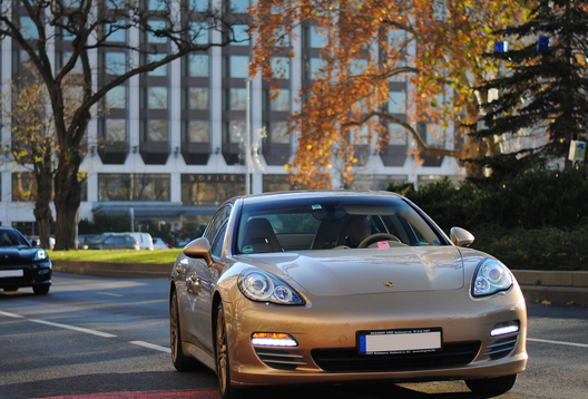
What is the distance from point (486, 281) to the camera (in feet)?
19.6

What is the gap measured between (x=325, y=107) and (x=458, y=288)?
23.0 m

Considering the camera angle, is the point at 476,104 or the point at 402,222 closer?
the point at 402,222

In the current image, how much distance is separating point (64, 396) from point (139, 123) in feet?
226

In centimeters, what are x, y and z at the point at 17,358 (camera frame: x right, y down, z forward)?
(-267, 153, 924)

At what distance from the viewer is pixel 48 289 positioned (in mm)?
19390

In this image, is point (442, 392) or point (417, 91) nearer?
point (442, 392)

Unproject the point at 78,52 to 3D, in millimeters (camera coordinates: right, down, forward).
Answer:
(-7925, -5385, 35120)

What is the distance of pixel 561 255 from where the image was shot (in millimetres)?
16335

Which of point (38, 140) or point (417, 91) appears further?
point (38, 140)

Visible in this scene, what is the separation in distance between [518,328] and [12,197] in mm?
71346

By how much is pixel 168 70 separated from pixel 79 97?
59.1 feet

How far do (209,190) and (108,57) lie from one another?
12947 millimetres

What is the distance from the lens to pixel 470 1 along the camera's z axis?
2692 cm

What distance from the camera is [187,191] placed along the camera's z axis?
249ft

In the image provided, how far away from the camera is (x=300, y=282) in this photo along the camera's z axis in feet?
19.1

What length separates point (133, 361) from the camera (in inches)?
344

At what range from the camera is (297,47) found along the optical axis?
74864 mm

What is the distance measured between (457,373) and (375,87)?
24505mm

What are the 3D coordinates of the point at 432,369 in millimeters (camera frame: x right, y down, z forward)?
(810, 992, 5635)

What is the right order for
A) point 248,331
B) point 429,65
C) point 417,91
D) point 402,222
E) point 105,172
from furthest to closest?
point 105,172 → point 417,91 → point 429,65 → point 402,222 → point 248,331

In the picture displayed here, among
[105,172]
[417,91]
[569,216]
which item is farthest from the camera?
[105,172]

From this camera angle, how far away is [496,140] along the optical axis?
26.9 m
